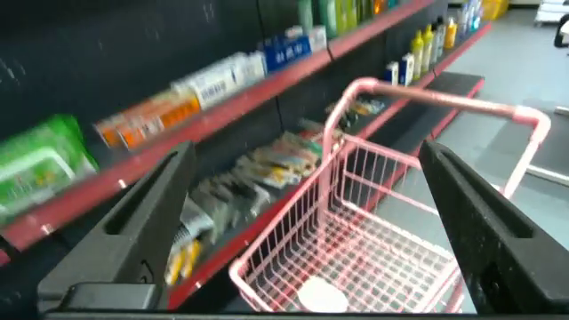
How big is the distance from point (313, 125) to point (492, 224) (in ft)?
3.962

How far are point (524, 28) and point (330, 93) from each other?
2.304m

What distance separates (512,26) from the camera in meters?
2.547

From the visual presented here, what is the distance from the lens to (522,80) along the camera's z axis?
77.61 inches

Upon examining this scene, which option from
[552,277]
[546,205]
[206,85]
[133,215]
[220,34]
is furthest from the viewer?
[546,205]

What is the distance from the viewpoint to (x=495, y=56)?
223.2 centimetres

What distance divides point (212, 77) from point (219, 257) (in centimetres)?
53.1

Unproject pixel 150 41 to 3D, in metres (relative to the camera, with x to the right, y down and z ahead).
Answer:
(-0.379, -0.343, 0.844)

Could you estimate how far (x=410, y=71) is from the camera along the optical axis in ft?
4.412

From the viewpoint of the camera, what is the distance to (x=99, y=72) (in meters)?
0.790

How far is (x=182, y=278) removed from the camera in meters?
0.864

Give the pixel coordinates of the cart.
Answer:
(382, 240)

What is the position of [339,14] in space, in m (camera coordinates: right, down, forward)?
(0.181, -0.466, 0.936)

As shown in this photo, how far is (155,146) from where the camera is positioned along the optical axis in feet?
2.114

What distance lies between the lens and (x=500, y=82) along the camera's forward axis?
1994 millimetres

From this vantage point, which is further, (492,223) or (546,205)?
(546,205)

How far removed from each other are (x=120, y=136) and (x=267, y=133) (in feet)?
2.083

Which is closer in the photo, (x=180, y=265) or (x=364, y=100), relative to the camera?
(x=180, y=265)
